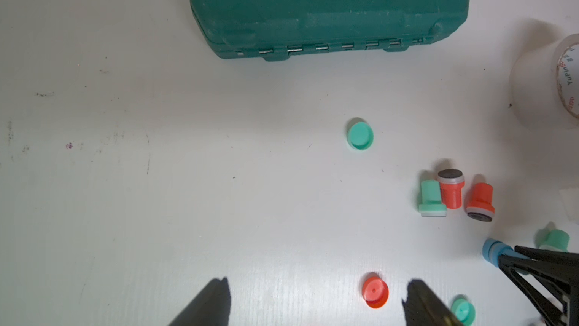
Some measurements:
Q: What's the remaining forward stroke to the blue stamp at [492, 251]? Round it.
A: Approximately 6 in.
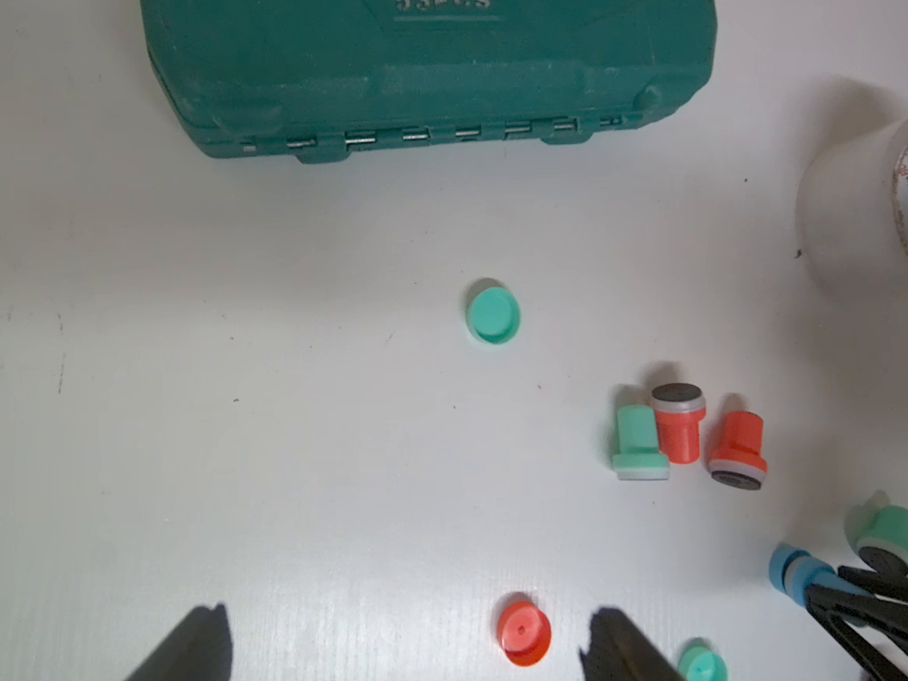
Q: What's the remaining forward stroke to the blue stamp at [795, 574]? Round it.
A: Approximately 5 in.
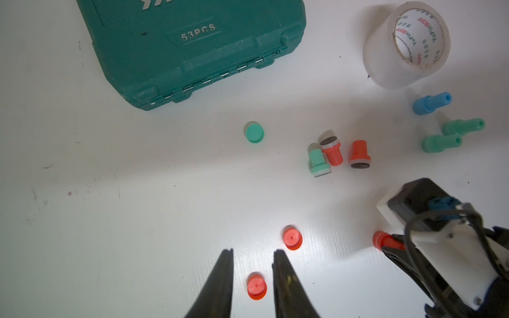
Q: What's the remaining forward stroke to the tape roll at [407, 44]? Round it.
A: Approximately 10 in.
